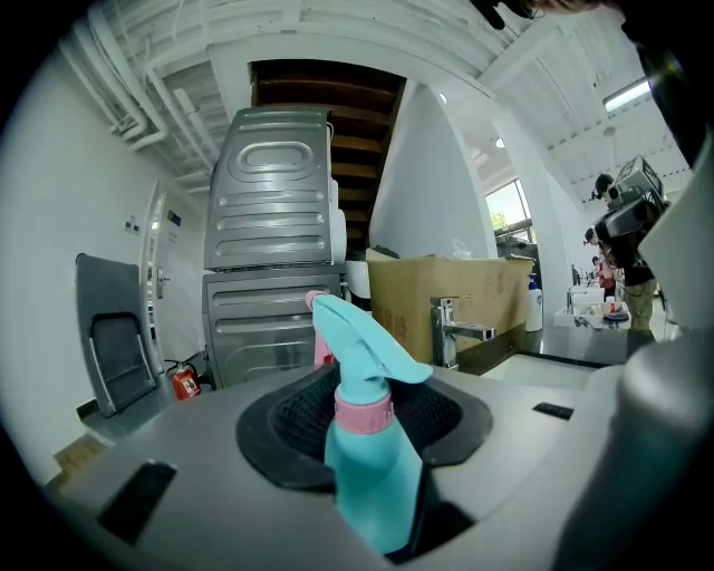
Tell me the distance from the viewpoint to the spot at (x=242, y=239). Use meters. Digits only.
0.51
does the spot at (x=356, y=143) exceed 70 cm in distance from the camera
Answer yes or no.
yes
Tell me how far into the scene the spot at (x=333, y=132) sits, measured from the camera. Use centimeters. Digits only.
126
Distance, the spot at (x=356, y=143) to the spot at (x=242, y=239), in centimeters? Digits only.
152
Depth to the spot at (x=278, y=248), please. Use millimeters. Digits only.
554
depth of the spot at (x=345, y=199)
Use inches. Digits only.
70
